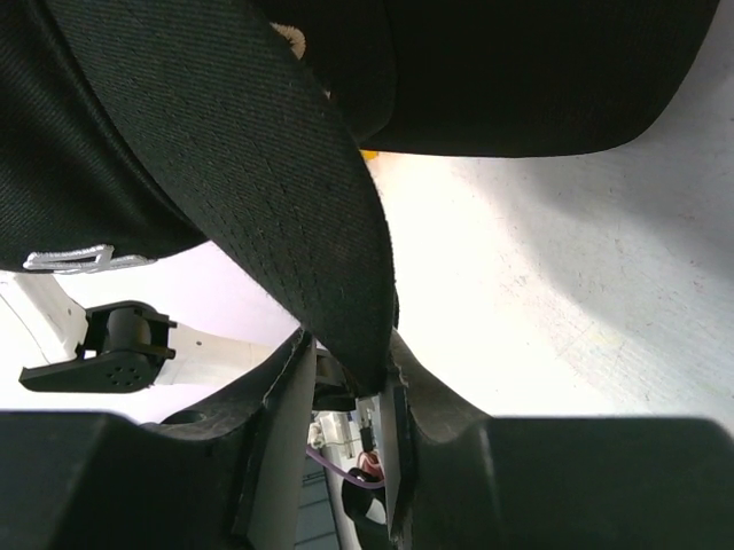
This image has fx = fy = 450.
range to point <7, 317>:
42 centimetres.
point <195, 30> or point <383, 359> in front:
Point <195, 30>.
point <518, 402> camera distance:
29 centimetres.
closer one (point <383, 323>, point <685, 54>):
Point <383, 323>.
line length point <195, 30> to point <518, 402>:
28 centimetres.
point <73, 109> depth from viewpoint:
9 centimetres.
